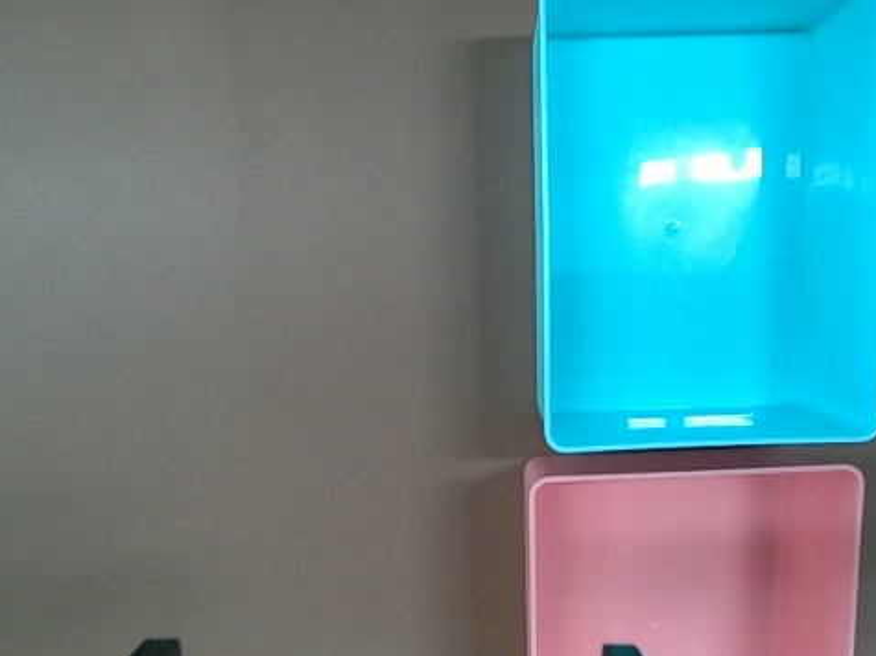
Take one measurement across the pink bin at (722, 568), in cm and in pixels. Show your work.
True span ≈ 25.3 cm
Edges: (530, 647), (853, 642)
Span in pixels = √((853 - 530)² + (647 - 642)²) = 323 px
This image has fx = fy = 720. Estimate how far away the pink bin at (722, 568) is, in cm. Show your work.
Depth = focal length × true span / span in pixels = 720 × 25.3 / 323 = 56.4 cm
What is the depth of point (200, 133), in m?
0.56
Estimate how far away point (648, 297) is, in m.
0.58
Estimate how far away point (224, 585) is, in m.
0.61
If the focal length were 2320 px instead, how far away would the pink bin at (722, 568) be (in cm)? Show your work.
Depth = focal length × true span / span in pixels = 2320 × 25.3 / 323 = 181.7 cm
